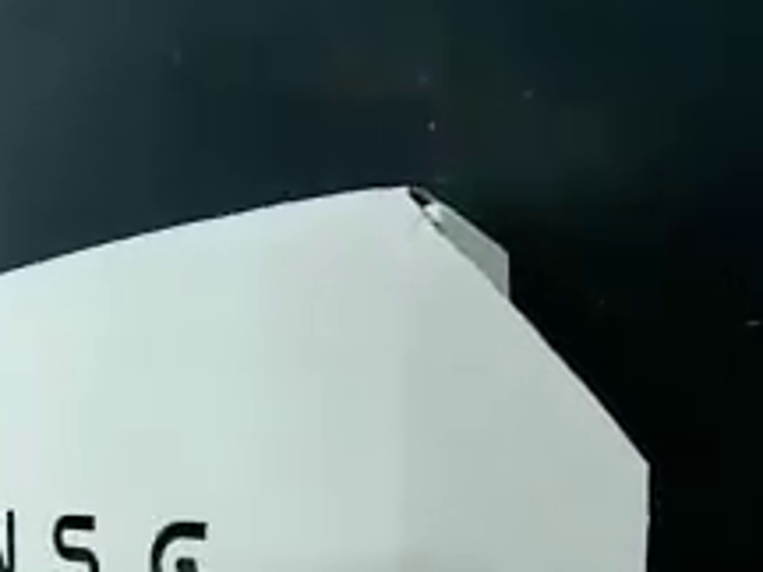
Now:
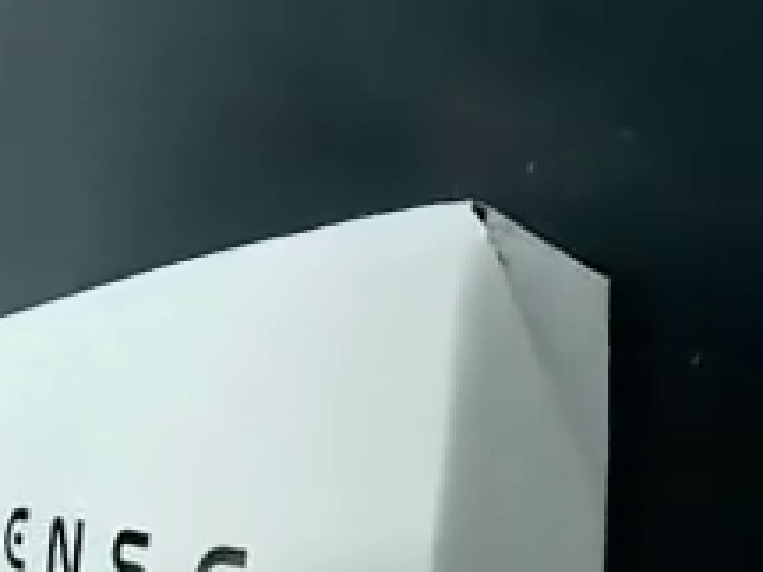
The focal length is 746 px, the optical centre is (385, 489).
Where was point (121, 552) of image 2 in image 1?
[63, 538]
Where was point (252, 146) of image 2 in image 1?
[143, 131]
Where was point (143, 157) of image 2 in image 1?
[19, 142]
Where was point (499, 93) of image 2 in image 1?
[406, 85]
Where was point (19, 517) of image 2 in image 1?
out of view
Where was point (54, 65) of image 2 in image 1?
out of view
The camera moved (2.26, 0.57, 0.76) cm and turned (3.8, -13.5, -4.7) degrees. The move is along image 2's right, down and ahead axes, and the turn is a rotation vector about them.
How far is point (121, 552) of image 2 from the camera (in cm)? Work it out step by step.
Same point in image 1: (63, 538)
Lens distortion: too large to triangulate
Estimated depth ≈ 13.9 cm
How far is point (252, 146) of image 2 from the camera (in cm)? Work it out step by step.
Same point in image 1: (143, 131)
Lens distortion: too large to triangulate
Estimated depth ≈ 18.8 cm
